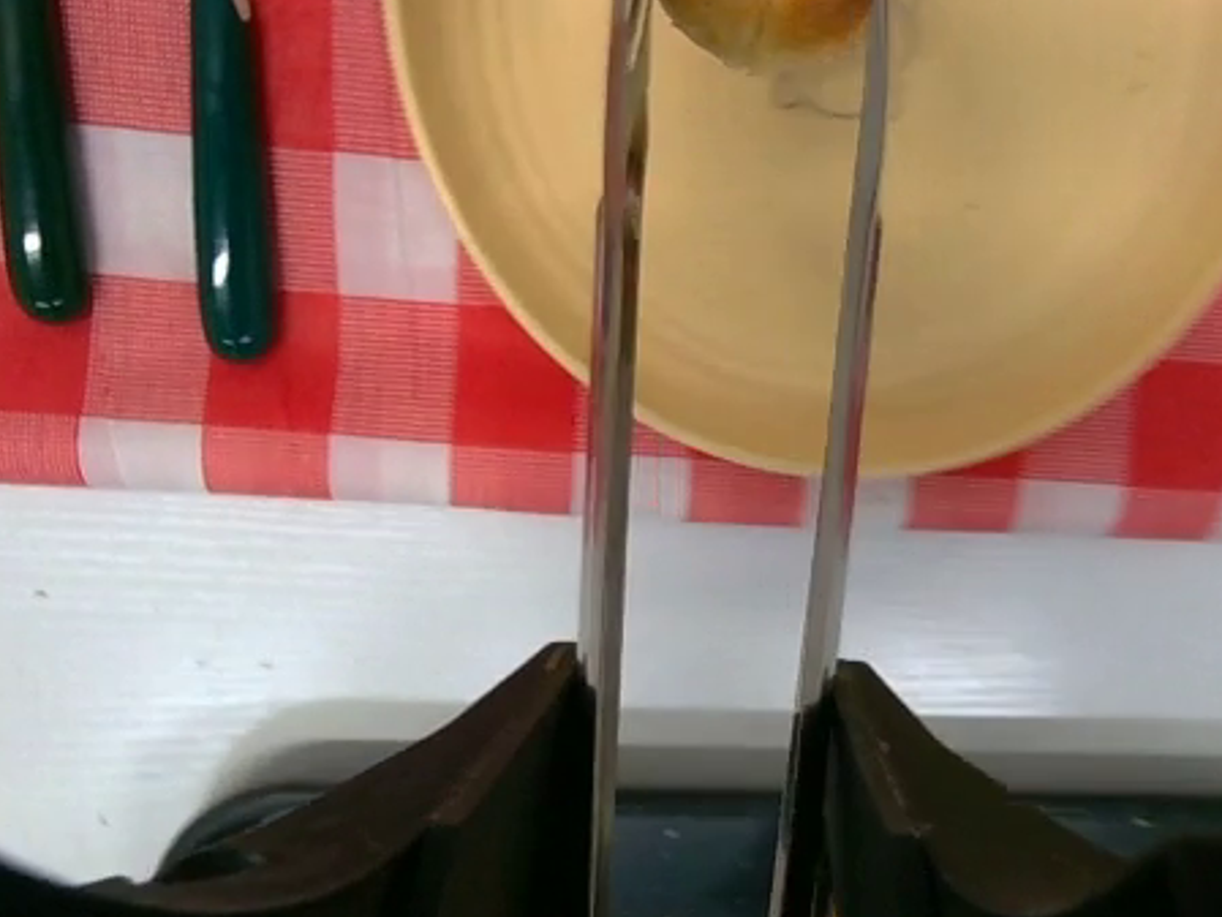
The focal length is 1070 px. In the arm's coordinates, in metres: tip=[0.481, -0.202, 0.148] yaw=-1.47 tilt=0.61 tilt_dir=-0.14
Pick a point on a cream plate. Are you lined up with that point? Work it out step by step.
Cream plate: pixel (1111, 53)
Going straight down, the gripper lands at: (642, 485)
Offset right in the picture ~ 0.111 m
Offset up in the picture ~ 0.100 m
Picture right, in the arm's axes = (cos(yaw), sin(yaw)) = (cos(-1.47), sin(-1.47)) = (0.101, -0.995)
Picture up, in the arm's axes = (-sin(yaw), cos(yaw)) = (0.995, 0.101)
Move = offset right * picture right + offset up * picture up = 0.111 * (0.101, -0.995) + 0.100 * (0.995, 0.101) = (0.111, -0.100) m
New position = tip + move = (0.481, -0.202) + (0.111, -0.100) = (0.592, -0.302) m
Length of the move = sqrt(0.111**2 + (-0.100)**2) = 0.149 m
Lined up (within 0.02 m)? 0.149 >= 0.02, so no
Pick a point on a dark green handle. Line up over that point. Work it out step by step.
Dark green handle: pixel (28, 69)
Going straight down, the gripper lands at: (642, 485)
Offset right in the picture ~ -0.125 m
Offset up in the picture ~ 0.090 m
Picture right, in the arm's axes = (cos(yaw), sin(yaw)) = (cos(-1.47), sin(-1.47)) = (0.101, -0.995)
Picture up, in the arm's axes = (-sin(yaw), cos(yaw)) = (0.995, 0.101)
Move = offset right * picture right + offset up * picture up = -0.125 * (0.101, -0.995) + 0.090 * (0.995, 0.101) = (0.077, 0.133) m
New position = tip + move = (0.481, -0.202) + (0.077, 0.133) = (0.558, -0.069) m
Length of the move = sqrt(0.077**2 + 0.133**2) = 0.154 m
Already lined up (within 0.02 m)? 0.154 >= 0.02, so no
